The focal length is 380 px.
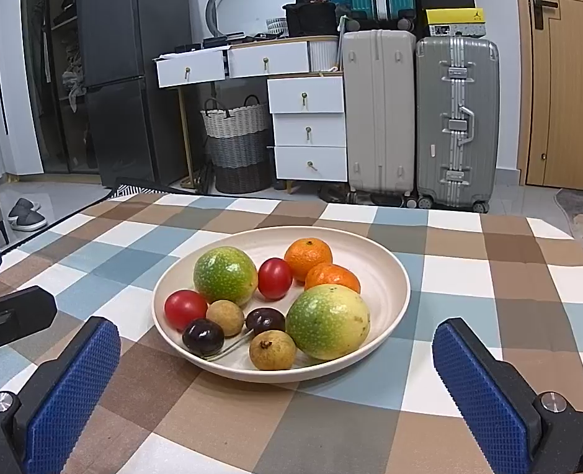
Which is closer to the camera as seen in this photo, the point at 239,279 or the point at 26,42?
the point at 239,279

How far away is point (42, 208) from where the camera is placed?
203.5 centimetres

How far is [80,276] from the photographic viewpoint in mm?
360

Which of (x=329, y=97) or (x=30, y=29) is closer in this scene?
(x=329, y=97)

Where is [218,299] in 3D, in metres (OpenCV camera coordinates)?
(-0.053, 0.046, 0.273)

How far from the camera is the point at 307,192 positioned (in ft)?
5.973

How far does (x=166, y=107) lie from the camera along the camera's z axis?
191.7 cm

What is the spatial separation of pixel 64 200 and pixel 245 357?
7.865ft

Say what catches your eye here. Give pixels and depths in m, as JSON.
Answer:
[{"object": "checked tabletop", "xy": [234, 457], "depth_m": 0.179}, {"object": "cream plate", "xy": [389, 283], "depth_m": 0.298}]

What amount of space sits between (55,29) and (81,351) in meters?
2.842

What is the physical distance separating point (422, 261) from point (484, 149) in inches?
49.17

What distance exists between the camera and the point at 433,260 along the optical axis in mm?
348

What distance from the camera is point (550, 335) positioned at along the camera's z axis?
0.756ft

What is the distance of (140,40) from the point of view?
170.6 cm

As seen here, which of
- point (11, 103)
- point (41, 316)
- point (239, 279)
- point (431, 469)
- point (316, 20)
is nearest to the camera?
point (41, 316)

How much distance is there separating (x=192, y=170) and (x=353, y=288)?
195.6 centimetres

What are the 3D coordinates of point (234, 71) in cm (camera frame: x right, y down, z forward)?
(-25.7, -75.5, 161.5)

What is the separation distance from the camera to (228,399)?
21.8 centimetres
